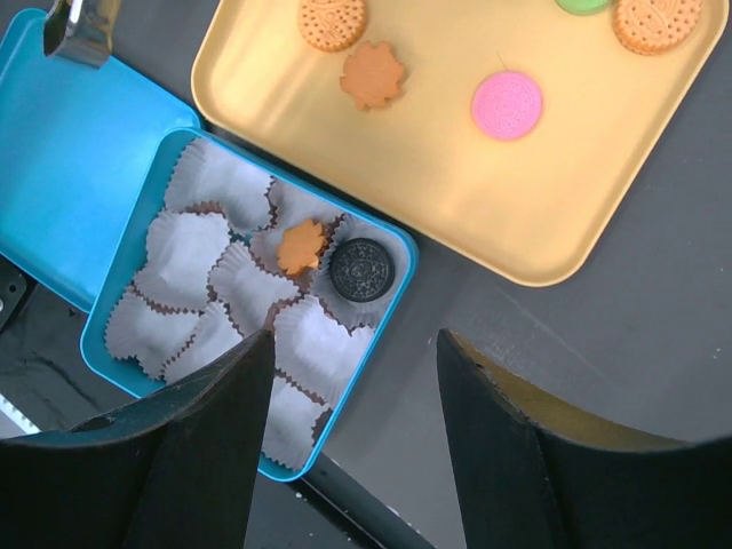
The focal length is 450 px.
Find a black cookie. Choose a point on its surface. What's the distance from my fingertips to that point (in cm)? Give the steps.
Where the fingertips would meet: pixel (354, 339), depth ≈ 14.9 cm
Black cookie: pixel (361, 268), depth ≈ 32.0 cm
Ahead = object depth − fingertip depth = 32.0 − 14.9 = 17.1 cm
Right of the fingertips ≈ 0.1 cm
Down from the fingertips ≈ -2.7 cm
Distance = √(ahead² + right² + down²) = √(17.1² + 0.1² + (-2.7)²) = 17.3 cm
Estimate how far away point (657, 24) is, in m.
0.273
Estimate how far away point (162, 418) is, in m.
0.076
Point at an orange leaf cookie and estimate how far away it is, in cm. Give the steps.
Position in the image: (372, 69)
Edge pixels: (354, 52), (391, 98)
Size in the image = √((391 − 354)² + (98 − 52)²) = 59 px
Real size ≈ 4.1 cm
Distance from the camera = focal length × real size / size in the image = 450 × 4.1 / 59 = 31.3 cm
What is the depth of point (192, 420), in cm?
7.7
